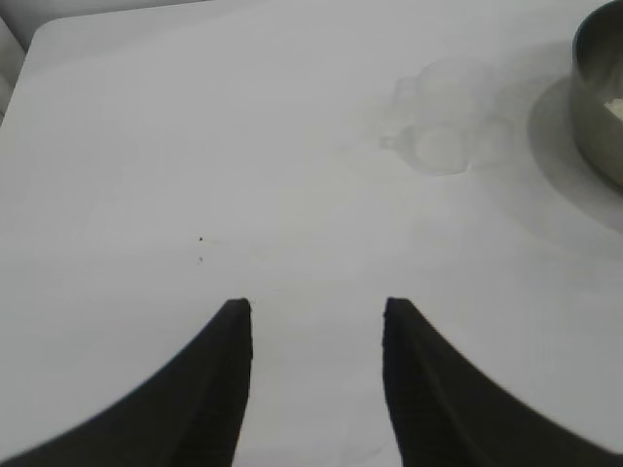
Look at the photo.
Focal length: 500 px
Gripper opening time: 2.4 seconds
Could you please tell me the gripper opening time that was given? 2.4 seconds
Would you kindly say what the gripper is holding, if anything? The gripper's fingers are apart and don't appear to be holding anything.
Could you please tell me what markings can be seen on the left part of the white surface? Small dark specks
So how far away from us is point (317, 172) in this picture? ~45.7 centimetres
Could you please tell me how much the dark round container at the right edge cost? Can't tell from the photo
